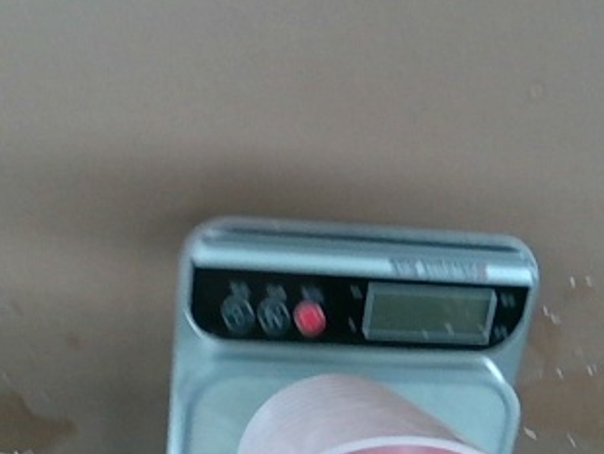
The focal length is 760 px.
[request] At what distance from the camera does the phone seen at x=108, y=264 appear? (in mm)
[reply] Can't see any phone.
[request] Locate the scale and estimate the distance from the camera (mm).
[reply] x=412, y=306, 311 millimeters
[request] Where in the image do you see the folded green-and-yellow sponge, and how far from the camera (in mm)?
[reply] Folded green-and-yellow sponge not found.
